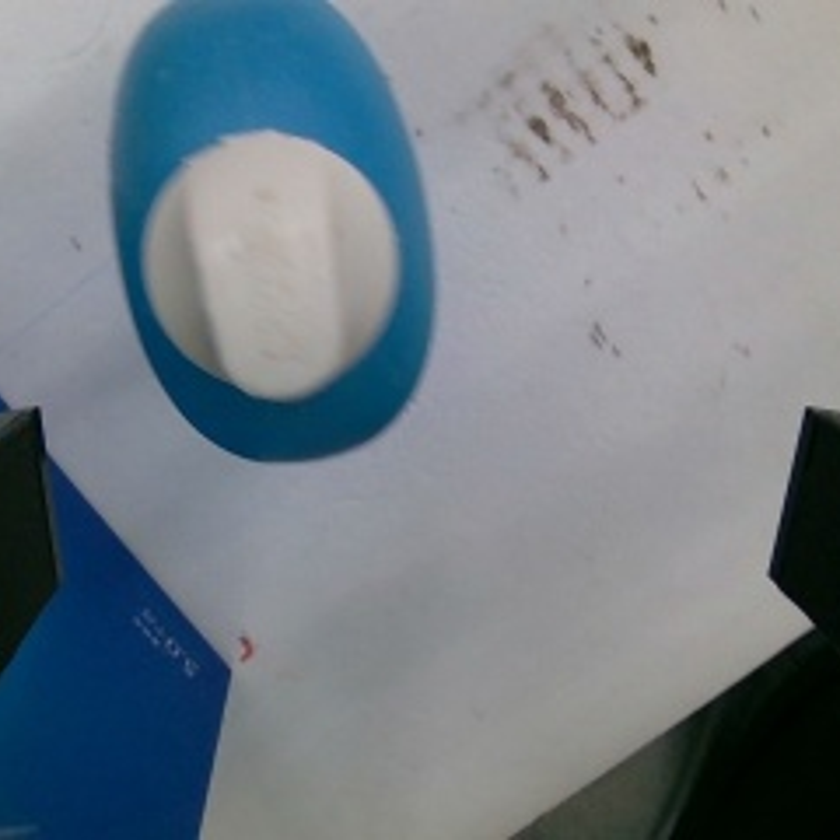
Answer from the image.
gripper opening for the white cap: 3.3 centimeters.
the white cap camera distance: 8.9 centimeters.
